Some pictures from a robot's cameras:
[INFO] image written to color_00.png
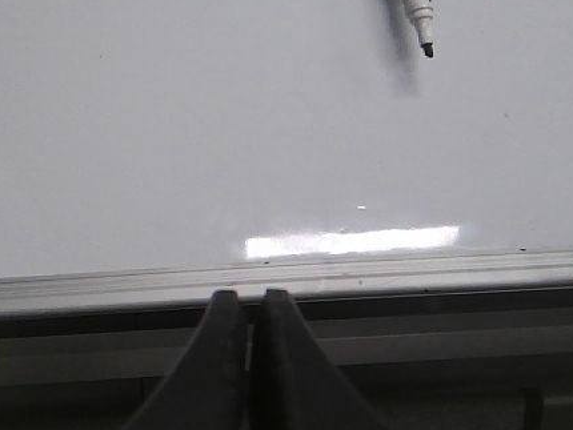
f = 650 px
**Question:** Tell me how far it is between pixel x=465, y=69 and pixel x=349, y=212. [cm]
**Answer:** 10.6

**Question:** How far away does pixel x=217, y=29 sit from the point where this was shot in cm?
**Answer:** 35.6

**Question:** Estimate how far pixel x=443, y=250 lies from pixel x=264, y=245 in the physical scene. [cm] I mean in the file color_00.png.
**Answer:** 9.3

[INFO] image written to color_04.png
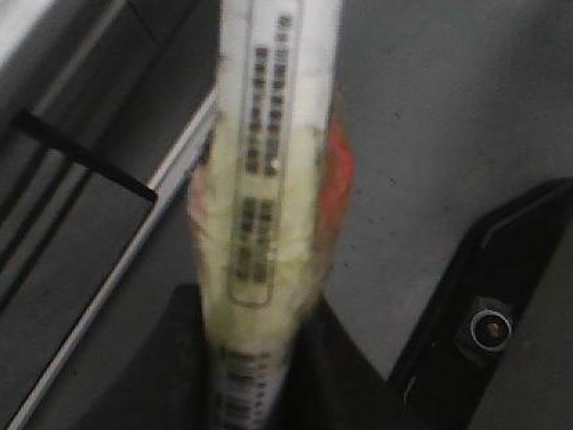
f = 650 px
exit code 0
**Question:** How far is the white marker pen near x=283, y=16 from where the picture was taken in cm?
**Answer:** 7.0

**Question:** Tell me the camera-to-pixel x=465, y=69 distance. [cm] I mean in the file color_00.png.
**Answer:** 36.8

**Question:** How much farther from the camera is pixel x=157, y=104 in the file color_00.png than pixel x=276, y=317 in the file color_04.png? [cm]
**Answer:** 25.6

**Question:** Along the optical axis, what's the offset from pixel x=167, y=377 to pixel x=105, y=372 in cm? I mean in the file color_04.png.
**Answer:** 93.8

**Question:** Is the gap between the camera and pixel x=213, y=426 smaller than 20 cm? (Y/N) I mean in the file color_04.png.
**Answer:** Y

